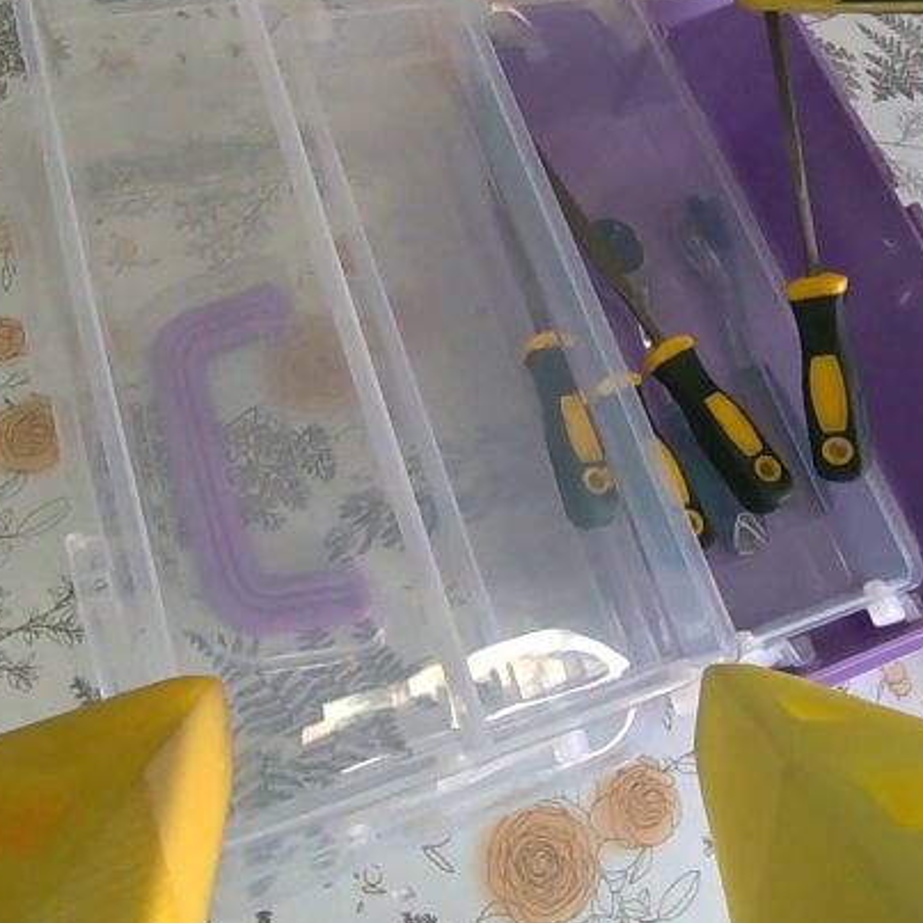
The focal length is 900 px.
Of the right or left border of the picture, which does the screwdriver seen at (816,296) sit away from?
Left
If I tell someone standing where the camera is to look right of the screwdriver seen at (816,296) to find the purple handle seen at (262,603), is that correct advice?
No
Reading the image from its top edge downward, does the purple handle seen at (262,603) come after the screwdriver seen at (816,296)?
Yes
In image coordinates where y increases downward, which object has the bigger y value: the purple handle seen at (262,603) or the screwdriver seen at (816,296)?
The purple handle
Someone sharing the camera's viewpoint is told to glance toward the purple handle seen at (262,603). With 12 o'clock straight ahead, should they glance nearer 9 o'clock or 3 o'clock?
9 o'clock
